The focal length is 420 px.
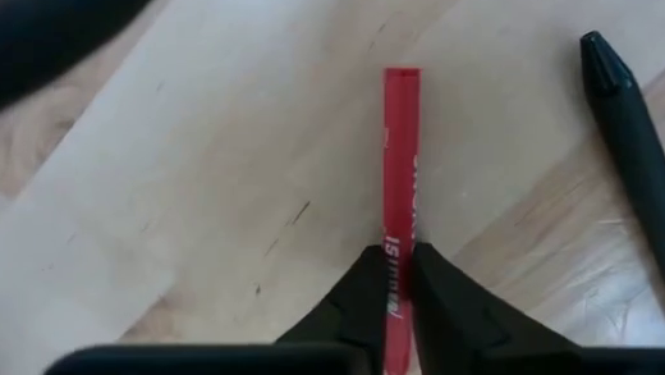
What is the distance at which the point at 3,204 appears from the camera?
0.107 metres

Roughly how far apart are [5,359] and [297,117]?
11.4 cm

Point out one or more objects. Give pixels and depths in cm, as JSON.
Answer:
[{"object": "red crayon", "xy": [400, 152], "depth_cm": 8.8}, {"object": "dark pen", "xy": [649, 178], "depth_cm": 8.1}]

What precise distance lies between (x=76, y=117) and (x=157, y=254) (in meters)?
0.036

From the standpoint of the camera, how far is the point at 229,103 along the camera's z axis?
0.091m

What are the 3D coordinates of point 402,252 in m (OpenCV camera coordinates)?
(0.016, 0.015, 0.095)

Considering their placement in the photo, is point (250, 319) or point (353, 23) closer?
point (353, 23)

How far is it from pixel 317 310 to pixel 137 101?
0.060 meters

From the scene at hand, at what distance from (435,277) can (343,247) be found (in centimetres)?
2.5

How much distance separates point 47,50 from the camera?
9.2cm

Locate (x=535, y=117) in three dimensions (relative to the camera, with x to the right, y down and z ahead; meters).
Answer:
(0.042, -0.015, 0.083)

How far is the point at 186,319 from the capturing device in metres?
0.112

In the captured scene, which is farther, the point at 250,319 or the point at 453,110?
the point at 250,319

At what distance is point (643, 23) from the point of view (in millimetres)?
75

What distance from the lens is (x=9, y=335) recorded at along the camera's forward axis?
0.400 ft

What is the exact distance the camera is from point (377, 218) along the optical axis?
95 millimetres

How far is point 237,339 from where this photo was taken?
0.369 feet
